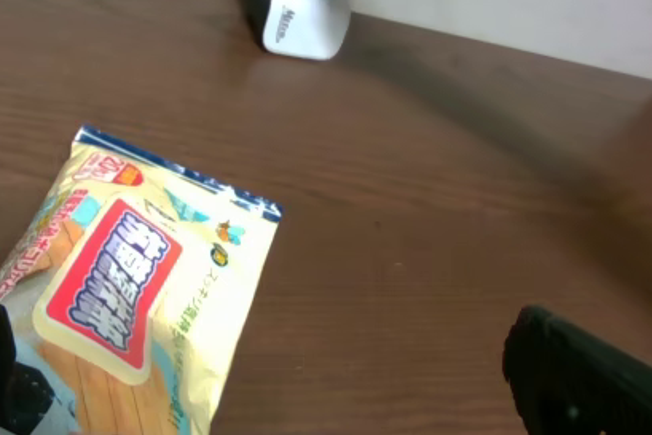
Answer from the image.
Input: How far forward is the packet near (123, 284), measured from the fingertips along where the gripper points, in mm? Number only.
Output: 103
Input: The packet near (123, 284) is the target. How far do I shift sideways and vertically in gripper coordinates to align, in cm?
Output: 6 to the left / 8 down
